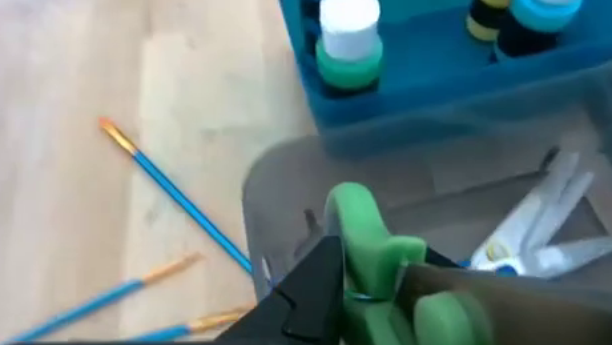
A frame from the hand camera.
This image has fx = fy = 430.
Query: what depth is the spot at pixel (117, 15) at
Round it.
Result: Approximately 36 centimeters.
Query: From the spot at pixel (524, 24), how far is the spot at pixel (11, 211)? Round it.
Result: Approximately 33 centimeters.
Query: Tell me how far it is between the spot at pixel (117, 15) and the spot at pixel (165, 309). Round it.
Result: Approximately 25 centimeters.
Query: Find the distance between the spot at pixel (165, 309) and the camera. Round it.
Result: Approximately 24 centimeters.
